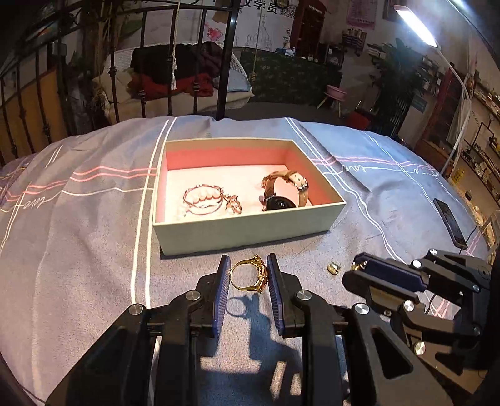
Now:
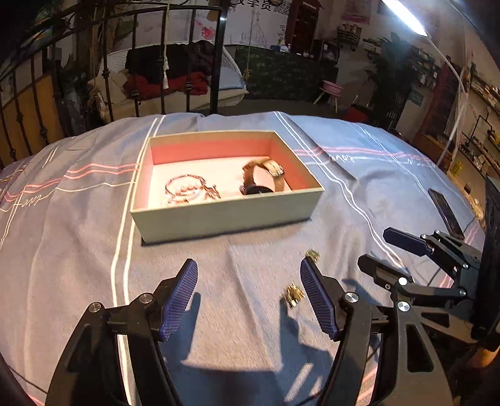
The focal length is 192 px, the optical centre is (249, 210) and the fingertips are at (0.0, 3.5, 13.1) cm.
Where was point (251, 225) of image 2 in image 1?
[273, 237]
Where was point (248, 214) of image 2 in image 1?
[271, 227]
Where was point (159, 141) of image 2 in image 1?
[174, 146]
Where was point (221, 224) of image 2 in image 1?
[243, 237]
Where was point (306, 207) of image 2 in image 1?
[328, 220]
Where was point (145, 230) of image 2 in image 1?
[166, 243]
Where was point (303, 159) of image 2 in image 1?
[321, 170]
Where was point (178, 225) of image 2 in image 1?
[199, 239]
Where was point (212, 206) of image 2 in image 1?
[236, 220]
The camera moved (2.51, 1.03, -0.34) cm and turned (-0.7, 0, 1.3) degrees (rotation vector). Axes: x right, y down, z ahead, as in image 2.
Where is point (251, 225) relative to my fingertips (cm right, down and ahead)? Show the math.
Match in image 1: (273, 237)
Lens distortion: small
Corrected for the turn = (273, 237) rotated by (0.7, 0, -1.3) degrees = (274, 234)
Shift in x = 274 - 251 = 23 px
Pixels from centre = 274 - 249 = 25 px
Depth = (focal length * move right - pixels from centre * move ahead) / shift = (192 * 2.51 - 25 * (-0.34)) / 23 = (481.92 - (-8.5)) / 23 = 490.42 / 23 = 21.3 cm
Right of the camera = (x - centre x) * depth / focal length = (251 - 249) * 21.3 / 192 = 0.2 cm
Down from the camera = (y - centre y) * depth / focal length = (225 - 210) * 21.3 / 192 = 1.7 cm
From the fingertips = (right, down, depth) - fingertips = (0.2, 1.7, 21.3) - (0.0, 3.5, 13.1) = (0.2, -1.8, 8.2) cm
Is that point where the fingertips would close? no
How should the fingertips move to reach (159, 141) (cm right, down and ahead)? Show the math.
Match in image 1: (174, 146)
Lens distortion: too large to triangulate
Depth: about 24.6 cm
Right of the camera: about -13.1 cm
Down from the camera: about -10.0 cm
From the fingertips = (right, down, depth) - fingertips = (-13.1, -10.0, 24.6) - (0.0, 3.5, 13.1) = (-13.1, -13.5, 11.5) cm
Is that point where the fingertips would close? no
